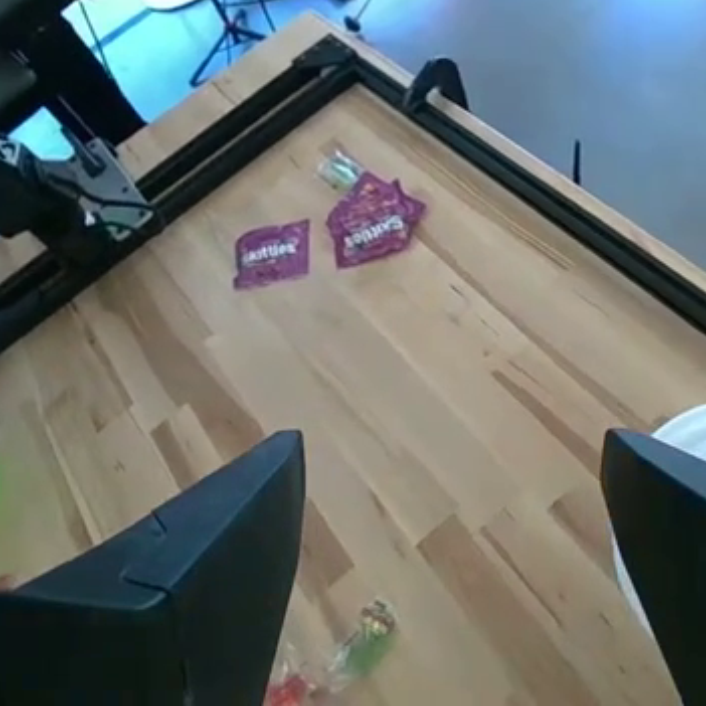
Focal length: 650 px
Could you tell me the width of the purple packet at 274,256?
About 3.1 inches

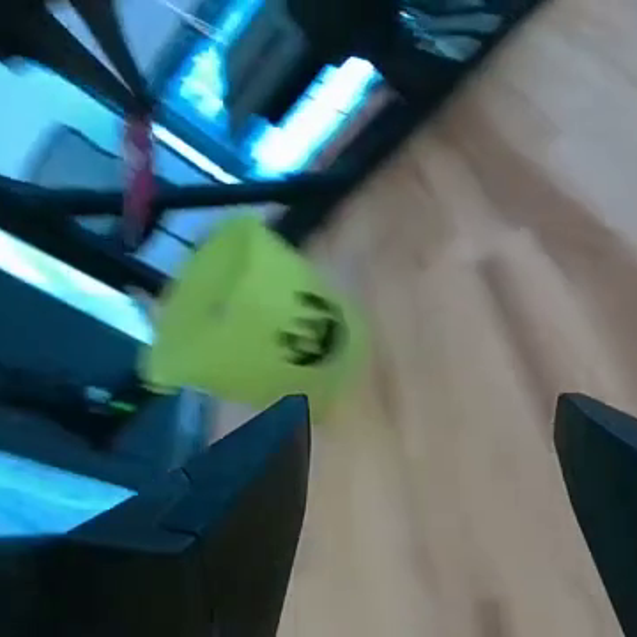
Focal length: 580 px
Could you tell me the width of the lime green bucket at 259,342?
About 4.7 inches

